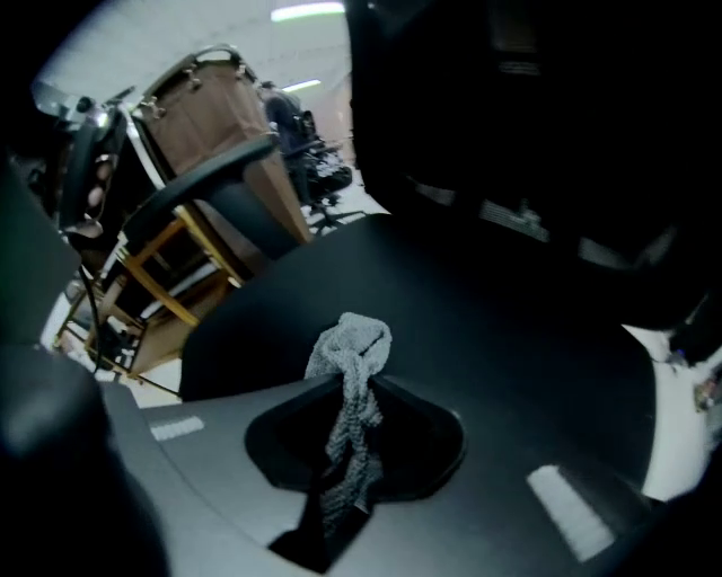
**Tell me if pixel (340, 420) is nearer to the camera than 7.7 centimetres. True or false?**
False

**What's the spatial distance between pixel (301, 153) and pixel (260, 234)? In centimetres, please.**
82.7 centimetres

**How far away from the viewer does pixel (260, 167) sit? In centimetres, please.**
38.3 centimetres

